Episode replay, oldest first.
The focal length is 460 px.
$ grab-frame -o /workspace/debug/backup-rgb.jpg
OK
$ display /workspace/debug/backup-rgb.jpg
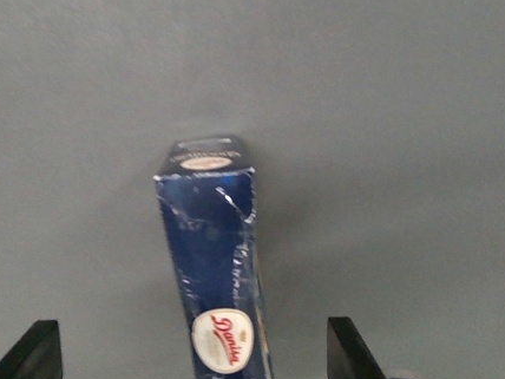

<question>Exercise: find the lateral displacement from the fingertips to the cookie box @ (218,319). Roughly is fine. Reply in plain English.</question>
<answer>10 mm to the right to line up with the cookie box @ (218,319).</answer>
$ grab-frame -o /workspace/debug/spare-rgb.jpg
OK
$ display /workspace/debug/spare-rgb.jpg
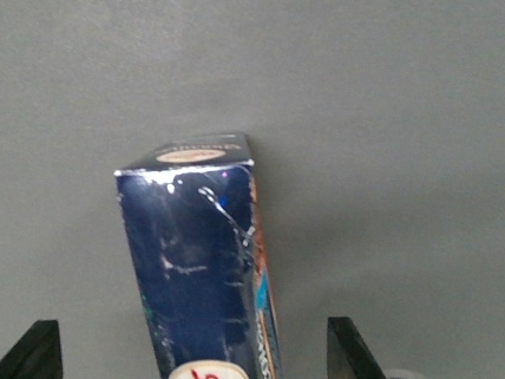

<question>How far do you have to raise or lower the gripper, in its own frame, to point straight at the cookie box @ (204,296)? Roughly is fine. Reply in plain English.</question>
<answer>Around 19 mm up, I think.</answer>
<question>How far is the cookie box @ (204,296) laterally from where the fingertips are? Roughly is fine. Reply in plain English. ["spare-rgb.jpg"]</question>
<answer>6 mm to the right or so.</answer>
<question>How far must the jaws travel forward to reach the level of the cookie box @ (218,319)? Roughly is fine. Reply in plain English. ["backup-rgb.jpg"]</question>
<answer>30 mm along the approach axis.</answer>
